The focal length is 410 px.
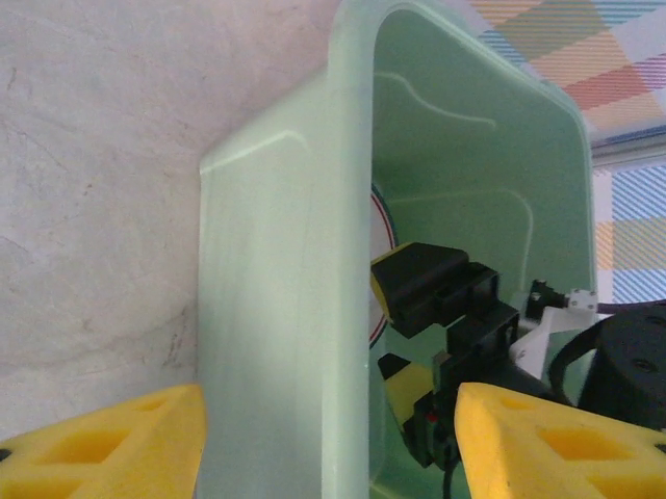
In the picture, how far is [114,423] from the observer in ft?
0.233

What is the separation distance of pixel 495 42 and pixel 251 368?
1.547 feet

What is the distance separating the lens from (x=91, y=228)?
0.843 ft

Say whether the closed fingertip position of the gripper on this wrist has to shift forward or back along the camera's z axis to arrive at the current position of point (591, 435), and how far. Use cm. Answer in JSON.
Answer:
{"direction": "back", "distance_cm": 2.4}

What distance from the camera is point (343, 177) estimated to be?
5.58 inches

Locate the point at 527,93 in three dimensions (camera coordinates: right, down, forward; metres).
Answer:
(0.125, -0.099, 0.253)

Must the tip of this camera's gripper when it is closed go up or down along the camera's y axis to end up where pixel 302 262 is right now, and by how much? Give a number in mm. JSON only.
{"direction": "up", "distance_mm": 30}

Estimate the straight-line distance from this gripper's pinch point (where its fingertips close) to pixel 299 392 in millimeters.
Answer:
76

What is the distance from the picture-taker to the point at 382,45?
0.629 feet

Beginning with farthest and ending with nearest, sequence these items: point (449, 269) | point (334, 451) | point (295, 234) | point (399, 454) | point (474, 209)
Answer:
point (399, 454)
point (474, 209)
point (449, 269)
point (295, 234)
point (334, 451)

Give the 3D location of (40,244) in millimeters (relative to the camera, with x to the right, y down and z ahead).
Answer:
(-170, -4, 239)

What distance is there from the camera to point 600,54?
486 millimetres

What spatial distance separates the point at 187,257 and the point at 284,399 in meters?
0.158

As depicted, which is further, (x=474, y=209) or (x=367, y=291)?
(x=474, y=209)

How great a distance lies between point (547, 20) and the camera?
1.430ft

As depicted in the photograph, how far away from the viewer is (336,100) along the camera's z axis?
0.146 meters

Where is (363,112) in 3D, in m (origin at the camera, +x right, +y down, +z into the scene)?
(0.013, -0.050, 0.147)

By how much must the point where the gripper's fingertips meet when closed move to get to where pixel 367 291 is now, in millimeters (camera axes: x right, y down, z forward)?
(14, -21, 51)

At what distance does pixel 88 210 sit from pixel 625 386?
0.946ft

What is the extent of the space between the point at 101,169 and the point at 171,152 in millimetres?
49

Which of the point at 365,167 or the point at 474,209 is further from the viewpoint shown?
the point at 474,209

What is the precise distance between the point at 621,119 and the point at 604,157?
111mm

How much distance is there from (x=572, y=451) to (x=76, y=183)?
0.281m

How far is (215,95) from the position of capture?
1.036 ft

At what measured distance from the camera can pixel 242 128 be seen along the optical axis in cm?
24.4

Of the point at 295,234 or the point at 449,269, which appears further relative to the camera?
the point at 449,269

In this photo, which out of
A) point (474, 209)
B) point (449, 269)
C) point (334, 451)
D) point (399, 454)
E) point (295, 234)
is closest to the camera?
point (334, 451)
